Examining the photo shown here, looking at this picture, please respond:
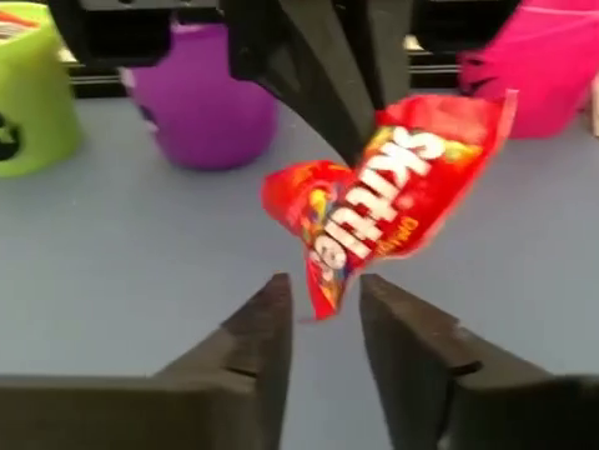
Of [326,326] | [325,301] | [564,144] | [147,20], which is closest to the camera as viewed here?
[325,301]

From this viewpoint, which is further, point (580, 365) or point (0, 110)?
point (0, 110)

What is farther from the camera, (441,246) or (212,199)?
(212,199)

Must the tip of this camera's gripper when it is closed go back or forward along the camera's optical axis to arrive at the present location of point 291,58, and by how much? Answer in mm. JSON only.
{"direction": "forward", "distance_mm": 32}

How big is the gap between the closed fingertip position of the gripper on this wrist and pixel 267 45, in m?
0.092

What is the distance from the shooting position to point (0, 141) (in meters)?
0.341

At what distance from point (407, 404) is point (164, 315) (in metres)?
0.211

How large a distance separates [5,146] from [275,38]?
1.061 ft

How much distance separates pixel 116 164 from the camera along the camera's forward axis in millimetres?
383

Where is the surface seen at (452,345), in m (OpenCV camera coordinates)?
(0.025, 0.020, 0.067)

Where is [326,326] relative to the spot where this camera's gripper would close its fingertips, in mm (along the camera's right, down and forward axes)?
(9, 41, 135)

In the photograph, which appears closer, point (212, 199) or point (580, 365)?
point (580, 365)

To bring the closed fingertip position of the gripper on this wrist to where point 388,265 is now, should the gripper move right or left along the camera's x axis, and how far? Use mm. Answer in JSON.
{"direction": "right", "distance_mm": 54}

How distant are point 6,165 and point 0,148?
0.065 ft

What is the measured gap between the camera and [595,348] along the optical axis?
0.754ft

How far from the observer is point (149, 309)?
25.8 cm

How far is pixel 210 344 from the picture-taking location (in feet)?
0.222

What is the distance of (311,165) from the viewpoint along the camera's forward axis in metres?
0.123

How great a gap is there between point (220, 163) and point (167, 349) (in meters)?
0.173

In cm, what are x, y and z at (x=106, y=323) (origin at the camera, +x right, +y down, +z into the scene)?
(-12.2, 6.2, 25.2)

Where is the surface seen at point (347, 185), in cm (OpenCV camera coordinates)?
(1.3, -1.0, 10.7)

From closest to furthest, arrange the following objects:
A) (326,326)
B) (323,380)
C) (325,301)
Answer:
(325,301), (323,380), (326,326)

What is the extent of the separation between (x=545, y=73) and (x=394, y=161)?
1.062 ft

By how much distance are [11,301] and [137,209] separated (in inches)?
4.37

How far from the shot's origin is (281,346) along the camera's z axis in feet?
0.263

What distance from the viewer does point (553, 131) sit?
0.390 metres

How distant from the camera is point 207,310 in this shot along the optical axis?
257mm
